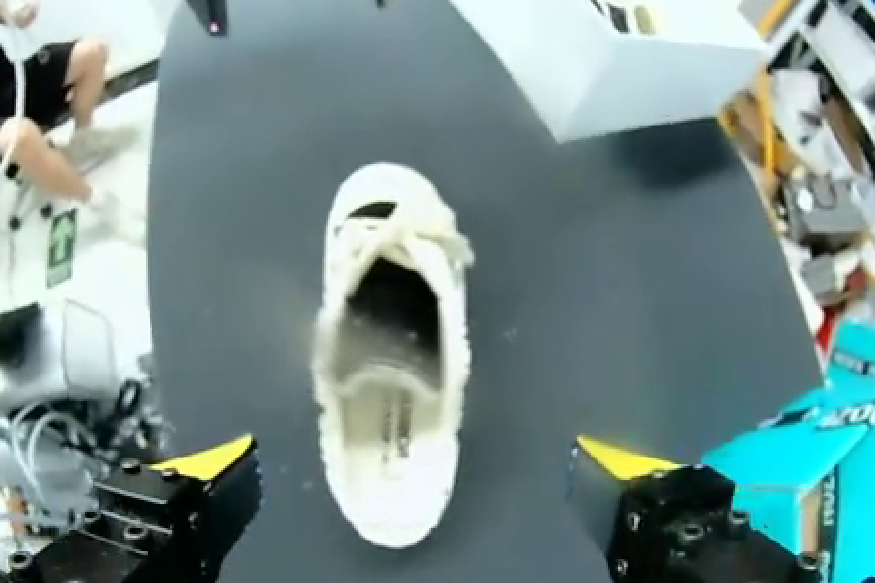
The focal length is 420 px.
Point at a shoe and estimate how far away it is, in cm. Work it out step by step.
Location: (388, 346)
Endpoints: (313, 346), (468, 365)
Span in the image = √((468 − 313)² + (365 − 346)²) = 156 px
True span ≈ 8.3 cm
Depth = focal length × true span ÷ span in the image = 420 × 8.3 ÷ 156 = 22.3 cm
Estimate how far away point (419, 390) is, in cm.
23.3
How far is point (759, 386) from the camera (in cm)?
31.6
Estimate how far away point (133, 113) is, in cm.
125.3
